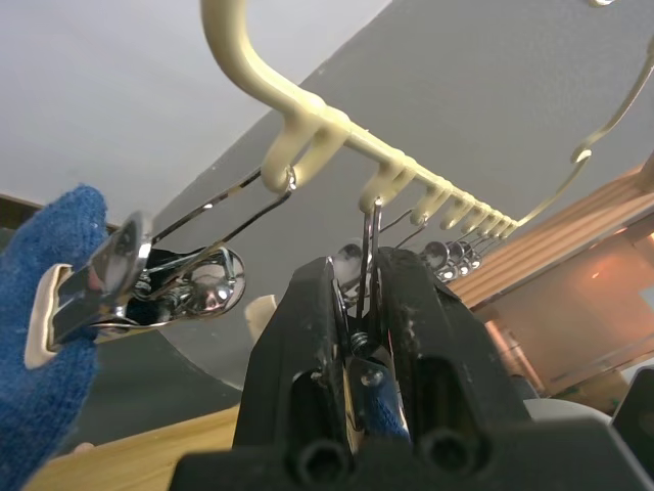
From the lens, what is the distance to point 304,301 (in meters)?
0.080

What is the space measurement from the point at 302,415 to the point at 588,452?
3.8 cm

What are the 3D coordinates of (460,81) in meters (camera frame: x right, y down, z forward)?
(0.229, -0.274, 0.696)

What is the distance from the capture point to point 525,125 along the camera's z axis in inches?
24.52

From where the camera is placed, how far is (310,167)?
9.9 centimetres

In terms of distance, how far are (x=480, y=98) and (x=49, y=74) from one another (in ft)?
2.390

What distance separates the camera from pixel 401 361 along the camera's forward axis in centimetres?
6.9

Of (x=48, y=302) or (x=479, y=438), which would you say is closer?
(x=479, y=438)

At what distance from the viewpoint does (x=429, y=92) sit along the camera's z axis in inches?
28.29

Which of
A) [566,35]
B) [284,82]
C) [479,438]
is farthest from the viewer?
[566,35]

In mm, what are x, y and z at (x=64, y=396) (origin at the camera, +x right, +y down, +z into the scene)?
(-65, 39, 99)

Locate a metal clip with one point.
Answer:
(360,270)

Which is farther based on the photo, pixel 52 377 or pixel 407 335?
pixel 52 377

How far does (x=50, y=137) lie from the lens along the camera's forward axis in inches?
30.18

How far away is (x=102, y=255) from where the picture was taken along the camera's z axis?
0.323 feet

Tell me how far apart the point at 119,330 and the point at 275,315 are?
49 millimetres

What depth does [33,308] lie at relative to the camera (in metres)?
0.115

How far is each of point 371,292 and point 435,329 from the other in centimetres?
3.0
